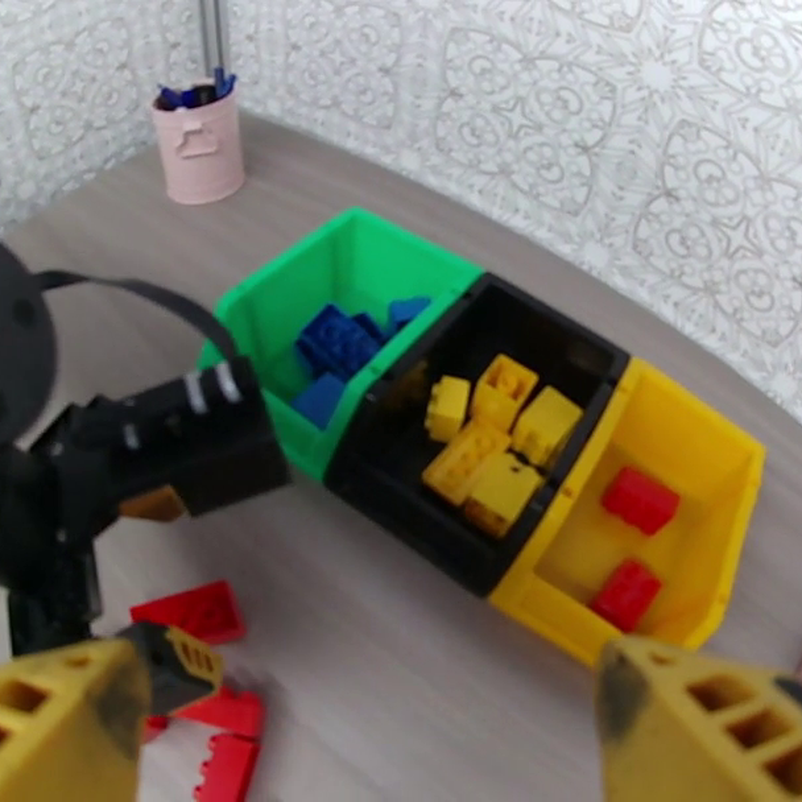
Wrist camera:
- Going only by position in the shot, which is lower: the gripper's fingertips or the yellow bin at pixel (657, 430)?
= the gripper's fingertips
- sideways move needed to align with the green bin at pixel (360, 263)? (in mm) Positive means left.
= +15
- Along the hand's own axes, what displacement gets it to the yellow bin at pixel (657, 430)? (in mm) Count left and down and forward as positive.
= [-195, +91, +247]
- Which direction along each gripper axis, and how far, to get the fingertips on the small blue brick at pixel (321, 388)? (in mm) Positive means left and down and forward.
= [+39, +74, +276]
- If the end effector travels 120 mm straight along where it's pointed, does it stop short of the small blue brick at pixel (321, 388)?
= yes
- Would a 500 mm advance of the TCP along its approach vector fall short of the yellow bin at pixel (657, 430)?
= no
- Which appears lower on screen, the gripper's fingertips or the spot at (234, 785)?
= the spot at (234, 785)
